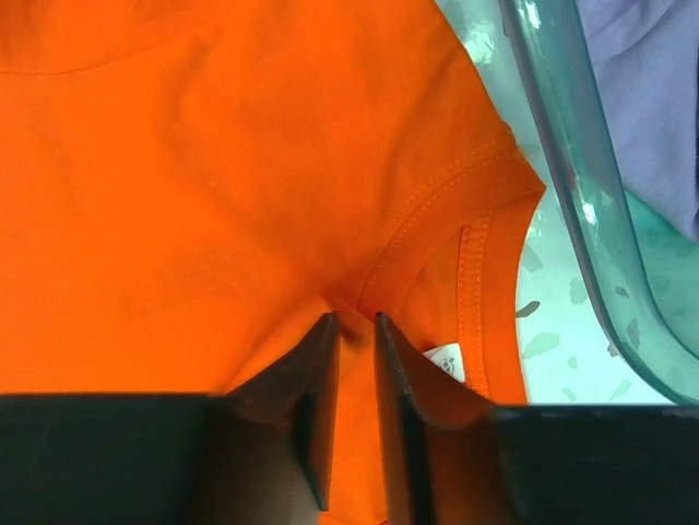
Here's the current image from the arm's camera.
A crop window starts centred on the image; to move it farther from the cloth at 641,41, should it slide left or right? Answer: left
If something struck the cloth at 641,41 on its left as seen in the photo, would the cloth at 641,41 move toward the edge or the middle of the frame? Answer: the edge
